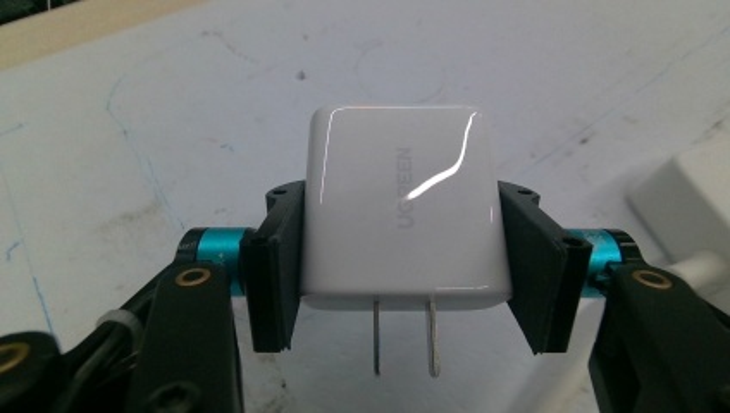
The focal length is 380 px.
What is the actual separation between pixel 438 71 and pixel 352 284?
16.0 centimetres

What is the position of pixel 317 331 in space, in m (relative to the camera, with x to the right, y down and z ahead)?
(-0.018, 0.046, 0.139)

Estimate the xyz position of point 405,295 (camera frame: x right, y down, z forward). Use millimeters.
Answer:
(9, 20, 86)

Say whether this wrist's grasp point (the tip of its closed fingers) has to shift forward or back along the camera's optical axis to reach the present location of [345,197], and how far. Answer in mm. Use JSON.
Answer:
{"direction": "back", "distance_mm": 19}

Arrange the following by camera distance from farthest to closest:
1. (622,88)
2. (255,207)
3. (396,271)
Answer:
(622,88), (255,207), (396,271)

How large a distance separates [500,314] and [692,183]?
0.087m

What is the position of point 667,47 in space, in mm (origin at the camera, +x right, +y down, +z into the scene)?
(182, -96, 223)

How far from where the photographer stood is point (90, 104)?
0.632 ft

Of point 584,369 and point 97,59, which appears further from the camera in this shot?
point 97,59

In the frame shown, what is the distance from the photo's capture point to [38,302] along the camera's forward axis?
5.59 inches

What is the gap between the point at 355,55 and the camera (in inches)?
8.43

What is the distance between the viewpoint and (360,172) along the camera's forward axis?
0.097 metres

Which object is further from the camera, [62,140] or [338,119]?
[62,140]

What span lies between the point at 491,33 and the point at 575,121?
77mm

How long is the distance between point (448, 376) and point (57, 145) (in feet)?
0.673

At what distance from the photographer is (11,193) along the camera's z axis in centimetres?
16.6

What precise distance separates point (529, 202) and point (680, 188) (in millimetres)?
95

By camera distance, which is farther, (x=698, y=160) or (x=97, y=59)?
(x=97, y=59)

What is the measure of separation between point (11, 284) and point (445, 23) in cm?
25.1

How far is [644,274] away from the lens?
71mm

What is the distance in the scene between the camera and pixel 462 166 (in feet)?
0.317

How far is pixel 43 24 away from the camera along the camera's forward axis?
224mm

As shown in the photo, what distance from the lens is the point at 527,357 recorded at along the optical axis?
5.35 inches

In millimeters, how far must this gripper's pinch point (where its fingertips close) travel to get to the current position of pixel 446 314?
50

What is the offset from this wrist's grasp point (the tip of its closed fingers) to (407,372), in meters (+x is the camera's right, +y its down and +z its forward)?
(0.005, 0.052, 0.019)

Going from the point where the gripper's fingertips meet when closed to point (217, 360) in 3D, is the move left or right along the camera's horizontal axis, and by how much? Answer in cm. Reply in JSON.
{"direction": "left", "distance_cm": 3.0}

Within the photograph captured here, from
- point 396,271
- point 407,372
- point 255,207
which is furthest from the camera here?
point 255,207
